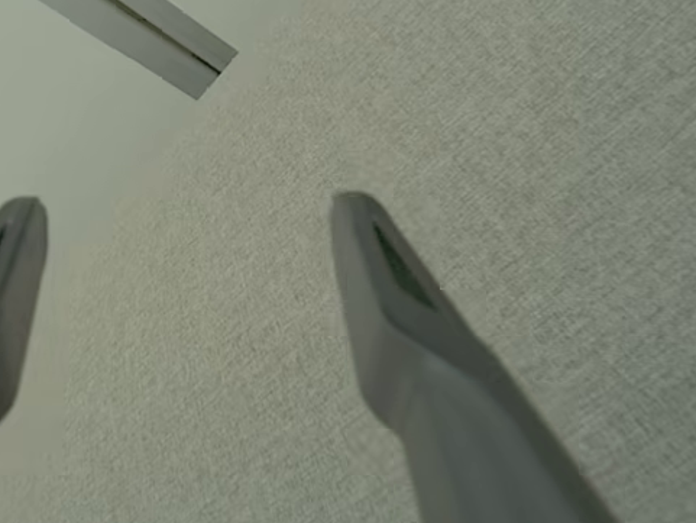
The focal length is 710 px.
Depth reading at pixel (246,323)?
298 millimetres
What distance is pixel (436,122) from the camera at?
273 millimetres
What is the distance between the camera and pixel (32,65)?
711 millimetres
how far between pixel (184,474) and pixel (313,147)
147 millimetres
